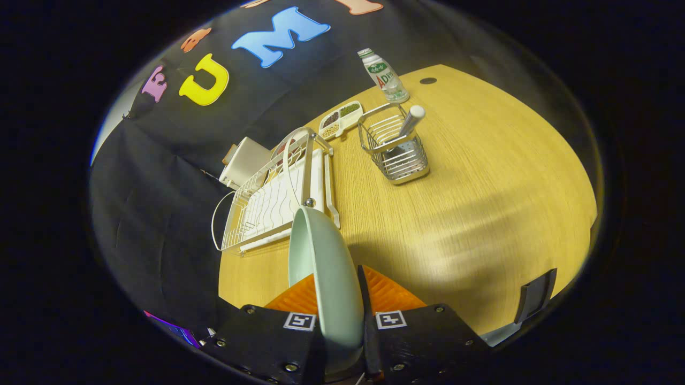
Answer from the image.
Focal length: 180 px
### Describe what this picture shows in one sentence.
A gripper with orange fingers holds a pale green dish above a wooden table with a white dish rack, a metal wire basket and a bottle on it, in front of a dark backdrop with colourful letters.

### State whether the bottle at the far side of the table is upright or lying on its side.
The bottle is standing upright.

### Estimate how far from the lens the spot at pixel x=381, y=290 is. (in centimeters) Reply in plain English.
From the viewpoint of this photo, the spot at pixel x=381, y=290 is 10cm away.

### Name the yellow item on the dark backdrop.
A letter U

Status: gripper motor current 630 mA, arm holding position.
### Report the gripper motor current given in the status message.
The gripper motor current is 630 mA.

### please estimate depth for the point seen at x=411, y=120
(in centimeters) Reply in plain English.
The distance between the lens and the point seen at x=411, y=120 is 14cm.

